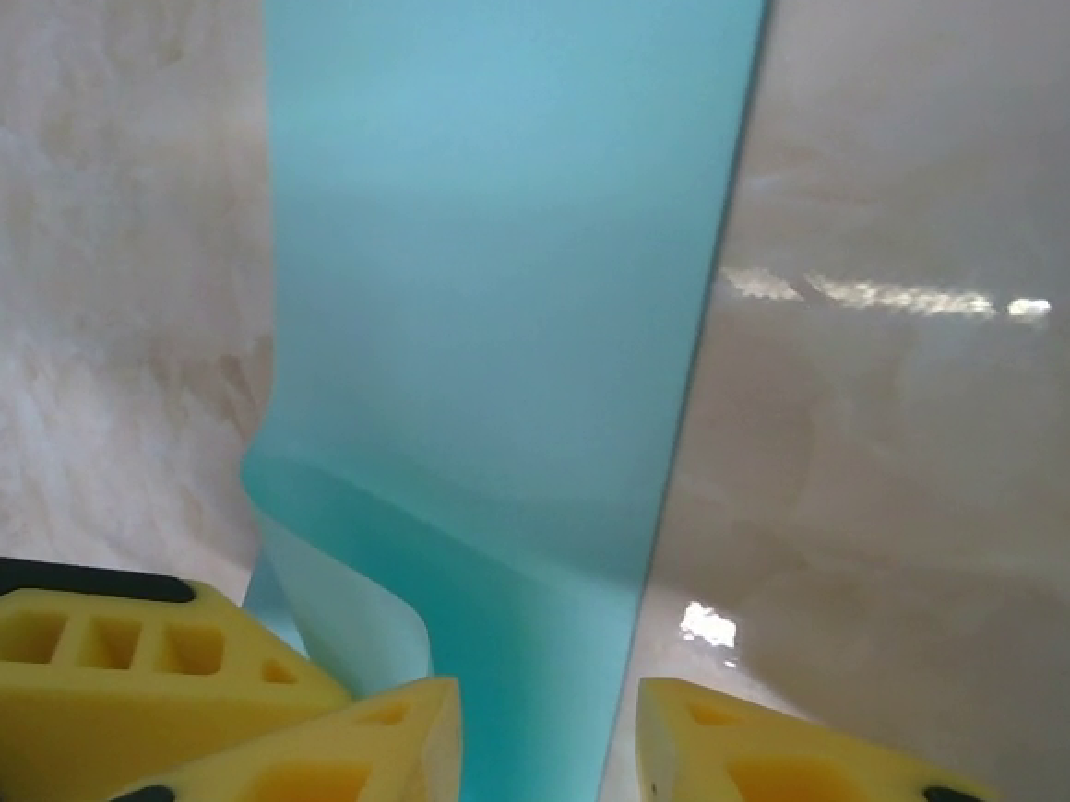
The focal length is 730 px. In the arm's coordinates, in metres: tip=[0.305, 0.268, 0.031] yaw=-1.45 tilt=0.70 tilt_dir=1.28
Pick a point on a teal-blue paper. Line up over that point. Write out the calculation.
Teal-blue paper: pixel (502, 161)
Going straight down, the gripper lands at: (638, 647)
Offset right in the picture ≈ -0.023 m
Offset up in the picture ≈ 0.072 m
Picture right, in the arm's axes = (cos(yaw), sin(yaw)) = (cos(-1.45), sin(-1.45)) = (0.121, -0.993)
Picture up, in the arm's axes = (-sin(yaw), cos(yaw)) = (0.993, 0.121)
Move = offset right * picture right + offset up * picture up = -0.023 * (0.121, -0.993) + 0.072 * (0.993, 0.121) = (0.069, 0.032) m
Goal = tip + move = (0.305, 0.268) + (0.069, 0.032) = (0.374, 0.300) m
Distance to move = sqrt(0.069^2 + 0.032^2) = 0.076 m
Lined up before the move (within 0.02 m)? 0.076 >= 0.02, so no
